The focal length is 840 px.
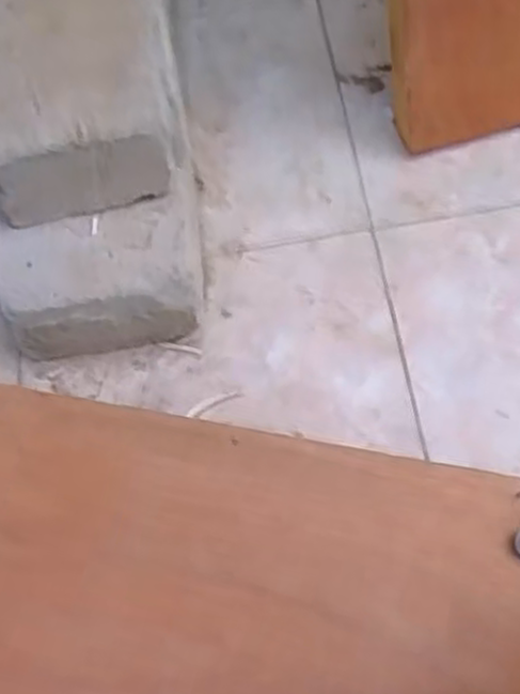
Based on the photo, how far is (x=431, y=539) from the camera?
0.59 metres

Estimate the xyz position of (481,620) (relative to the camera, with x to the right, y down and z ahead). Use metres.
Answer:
(0.157, 0.194, 0.581)

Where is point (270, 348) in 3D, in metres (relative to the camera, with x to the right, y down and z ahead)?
(0.012, 0.002, 0.896)

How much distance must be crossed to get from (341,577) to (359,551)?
23 millimetres

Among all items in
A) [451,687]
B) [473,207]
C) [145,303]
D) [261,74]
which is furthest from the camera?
[261,74]

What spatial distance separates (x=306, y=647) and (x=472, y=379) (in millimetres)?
360

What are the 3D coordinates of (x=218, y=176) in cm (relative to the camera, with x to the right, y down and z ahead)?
(-5.0, -20.5, 102.8)

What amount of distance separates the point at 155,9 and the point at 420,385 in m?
0.47

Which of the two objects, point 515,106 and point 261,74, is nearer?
point 515,106

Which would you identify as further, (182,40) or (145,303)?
(182,40)

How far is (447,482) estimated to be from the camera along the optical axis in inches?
23.42

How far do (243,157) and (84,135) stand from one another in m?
0.28

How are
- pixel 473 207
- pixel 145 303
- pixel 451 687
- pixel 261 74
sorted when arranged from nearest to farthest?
pixel 451 687, pixel 145 303, pixel 473 207, pixel 261 74

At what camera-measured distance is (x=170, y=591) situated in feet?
1.96

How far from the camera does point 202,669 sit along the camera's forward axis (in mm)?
591

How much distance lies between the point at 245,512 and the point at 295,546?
0.04 metres

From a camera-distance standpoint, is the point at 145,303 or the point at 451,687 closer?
the point at 451,687

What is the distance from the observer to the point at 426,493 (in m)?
0.60

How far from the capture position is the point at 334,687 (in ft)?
1.93

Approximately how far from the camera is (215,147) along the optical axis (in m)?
1.05

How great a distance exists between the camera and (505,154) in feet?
3.25

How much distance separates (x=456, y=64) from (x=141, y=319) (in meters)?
0.44

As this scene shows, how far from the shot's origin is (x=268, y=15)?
1.18 m
